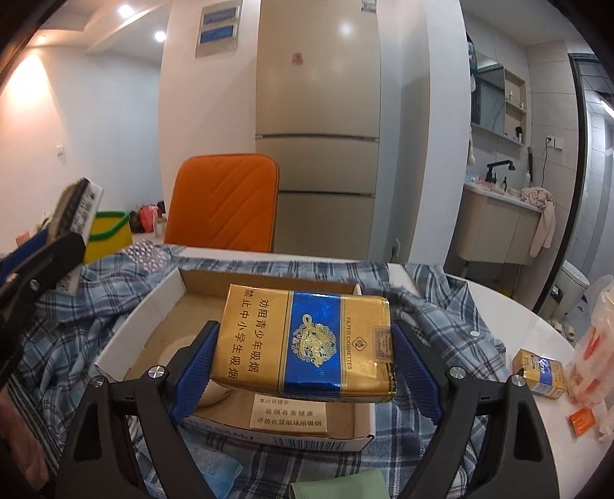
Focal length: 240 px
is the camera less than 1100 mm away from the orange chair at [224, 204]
yes

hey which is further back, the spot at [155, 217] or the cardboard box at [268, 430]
the spot at [155, 217]

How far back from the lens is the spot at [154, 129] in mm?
about 2373 mm

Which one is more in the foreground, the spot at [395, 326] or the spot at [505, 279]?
the spot at [395, 326]

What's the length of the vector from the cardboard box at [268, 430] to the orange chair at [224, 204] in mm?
about 458 mm

